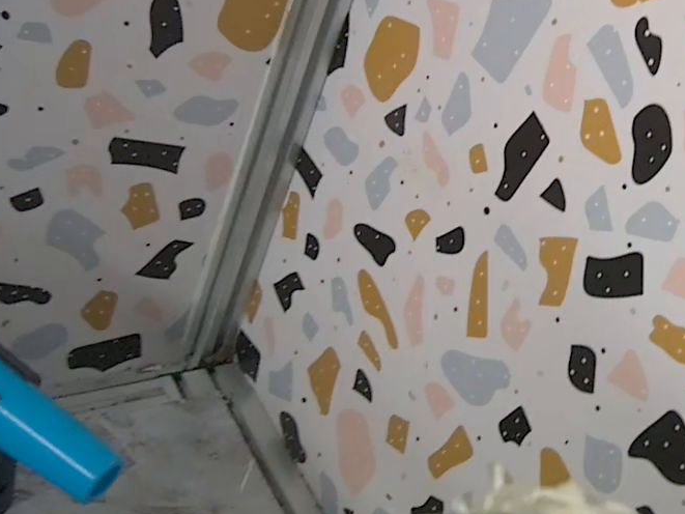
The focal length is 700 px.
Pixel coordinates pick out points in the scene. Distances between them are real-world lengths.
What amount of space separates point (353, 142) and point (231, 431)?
0.834 ft

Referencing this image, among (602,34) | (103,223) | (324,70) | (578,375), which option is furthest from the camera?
(103,223)

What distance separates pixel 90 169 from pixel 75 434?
0.284 metres

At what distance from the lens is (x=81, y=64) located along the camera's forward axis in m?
0.563

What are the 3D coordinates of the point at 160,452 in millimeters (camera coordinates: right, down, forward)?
(-126, 139, 637)

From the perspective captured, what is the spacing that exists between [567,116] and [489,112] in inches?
2.60

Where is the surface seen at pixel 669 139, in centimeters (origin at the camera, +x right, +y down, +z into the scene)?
(17.9, -6.0, 35.3)

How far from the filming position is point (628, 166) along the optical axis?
37.6 centimetres

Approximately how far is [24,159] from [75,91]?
5.7 centimetres

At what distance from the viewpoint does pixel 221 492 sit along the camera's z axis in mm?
619

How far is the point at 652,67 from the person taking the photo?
35.7cm

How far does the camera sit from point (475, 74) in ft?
1.549

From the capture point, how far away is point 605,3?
38.0 cm

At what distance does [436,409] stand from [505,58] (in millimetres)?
242

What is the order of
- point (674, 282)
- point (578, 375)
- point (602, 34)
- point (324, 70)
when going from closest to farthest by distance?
point (674, 282), point (602, 34), point (578, 375), point (324, 70)

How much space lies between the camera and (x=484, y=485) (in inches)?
19.29

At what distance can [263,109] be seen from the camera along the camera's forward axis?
629 millimetres

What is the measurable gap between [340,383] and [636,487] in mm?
288

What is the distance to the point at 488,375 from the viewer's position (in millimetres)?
481

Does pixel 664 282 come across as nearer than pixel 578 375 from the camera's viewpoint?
Yes

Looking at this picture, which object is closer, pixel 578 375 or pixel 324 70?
pixel 578 375

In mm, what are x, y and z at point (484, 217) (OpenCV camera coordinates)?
(97, -25, 474)

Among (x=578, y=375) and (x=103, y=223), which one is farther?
(x=103, y=223)
